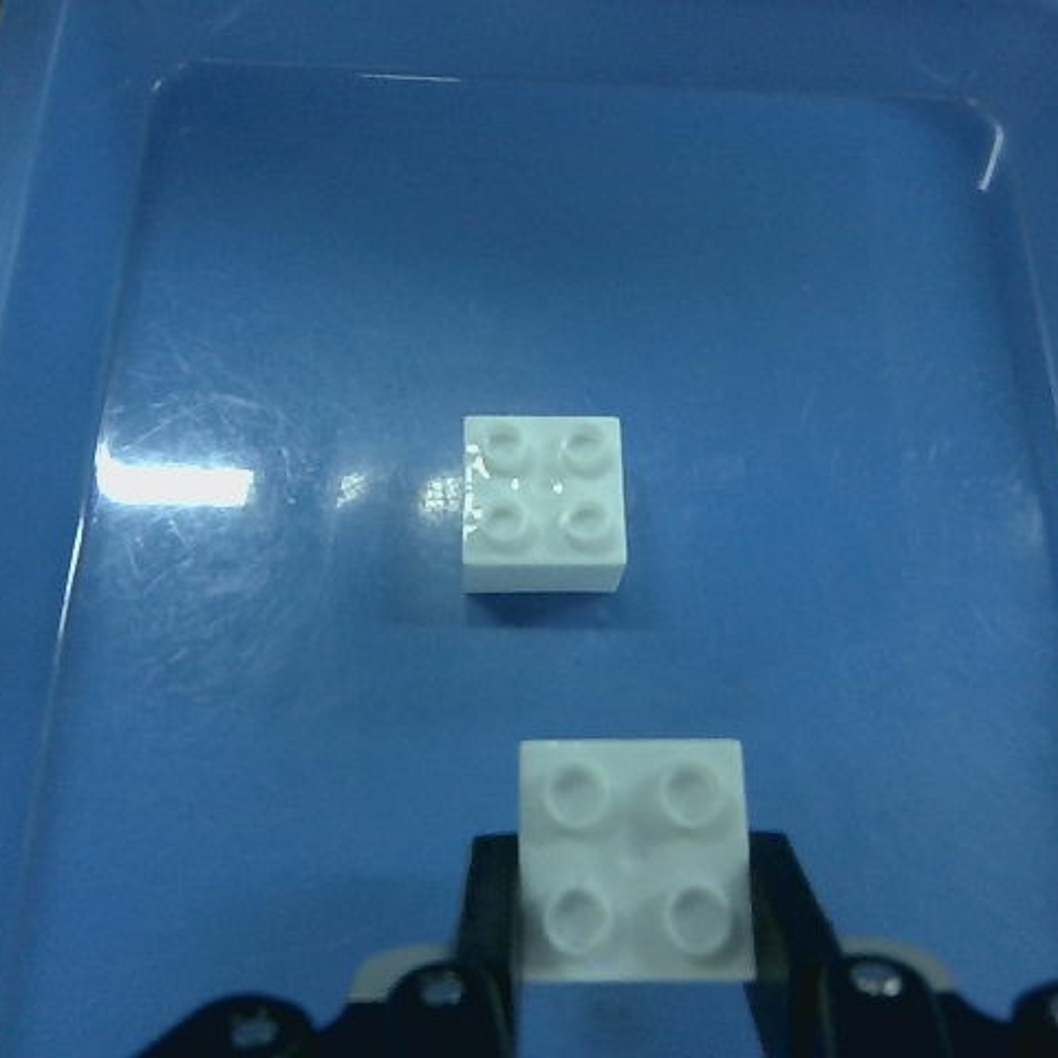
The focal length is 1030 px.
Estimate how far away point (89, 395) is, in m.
0.22
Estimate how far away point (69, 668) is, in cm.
20.2
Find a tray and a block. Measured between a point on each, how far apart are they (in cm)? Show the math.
Tray: pixel (188, 715), depth: about 20.0 cm
Block: pixel (633, 832), depth: about 14.2 cm
Offset in the image plane: about 8.3 cm
Depth offset = 20.0 - 14.2 = 5.8 cm
Total distance = sqrt(offset in the image plane^2 + depth offset^2) = sqrt(8.3^2 + 5.8^2) = 10.1 cm
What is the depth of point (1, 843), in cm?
18.9
